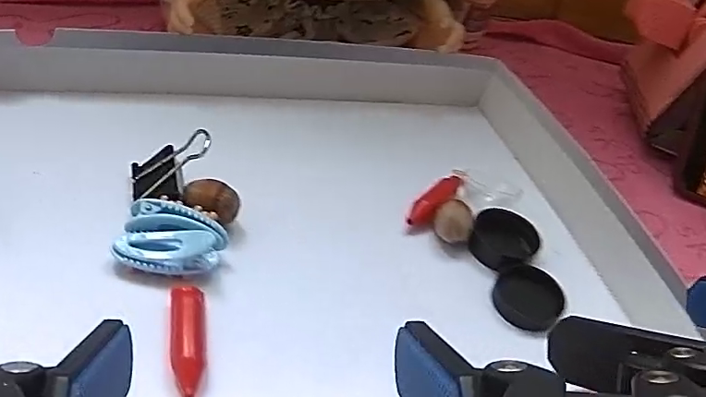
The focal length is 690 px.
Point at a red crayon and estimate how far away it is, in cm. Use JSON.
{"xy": [187, 340], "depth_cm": 22.1}
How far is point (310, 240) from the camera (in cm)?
28.8
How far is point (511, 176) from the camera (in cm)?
35.5
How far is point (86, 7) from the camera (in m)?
0.436
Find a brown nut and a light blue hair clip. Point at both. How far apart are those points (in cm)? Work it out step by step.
Brown nut: pixel (214, 198), depth ≈ 27.3 cm
Light blue hair clip: pixel (168, 240), depth ≈ 25.4 cm
Offset in the image plane ≈ 2.2 cm
Depth offset = 27.3 - 25.4 = 1.9 cm
Total distance = √(offset in the image plane² + depth offset²) = √(2.2² + 1.9²) = 2.9 cm
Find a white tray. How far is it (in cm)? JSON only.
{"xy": [570, 158], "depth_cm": 33.0}
